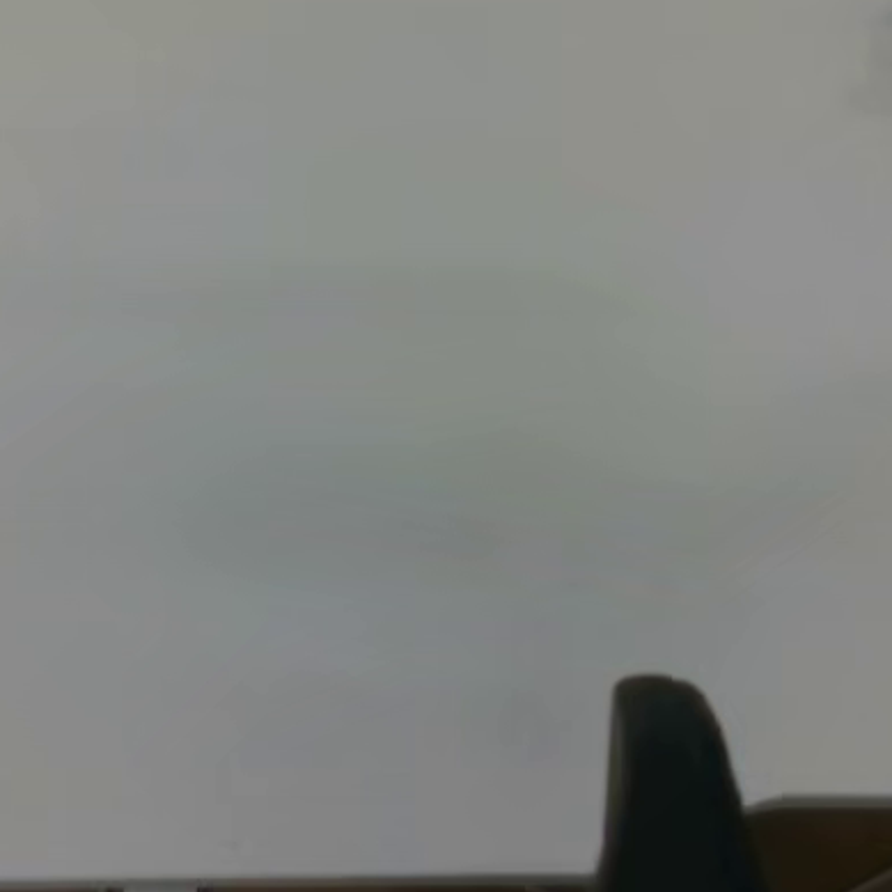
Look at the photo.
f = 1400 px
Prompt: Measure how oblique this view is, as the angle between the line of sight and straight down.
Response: 26 deg

